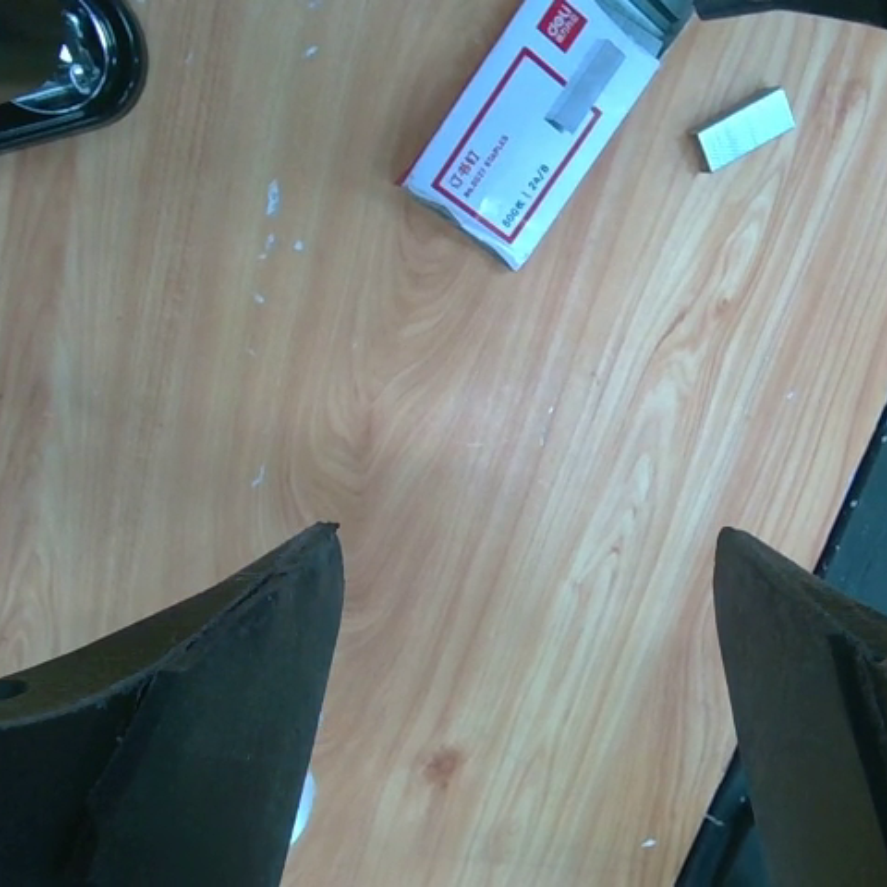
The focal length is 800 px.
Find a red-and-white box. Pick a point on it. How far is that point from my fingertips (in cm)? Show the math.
Where the fingertips would meet: pixel (526, 545), depth ~ 14.9 cm
Red-and-white box: pixel (566, 72), depth ~ 20.8 cm
Forward = object depth - fingertip depth = 20.8 - 14.9 = 5.9 cm
Right of the fingertips ~ 1.0 cm
Down from the fingertips ~ -11.6 cm
Total distance = sqrt(forward**2 + right**2 + down**2) = sqrt(5.9**2 + 1.0**2 + (-11.6)**2) = 13.1 cm
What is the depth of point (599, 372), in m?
0.251
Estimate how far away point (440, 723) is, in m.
0.280
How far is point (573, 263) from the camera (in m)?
0.237
